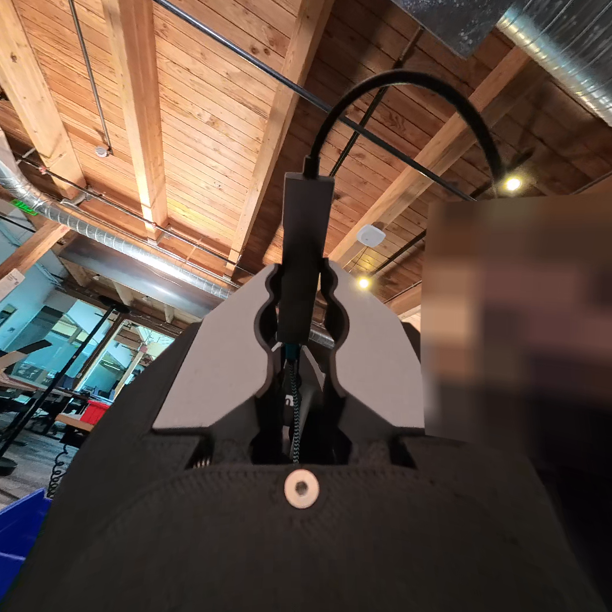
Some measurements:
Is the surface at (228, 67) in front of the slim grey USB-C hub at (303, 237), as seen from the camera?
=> nope
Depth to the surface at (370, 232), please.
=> 2.74 m
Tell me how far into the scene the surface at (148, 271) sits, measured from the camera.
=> 4.40 m
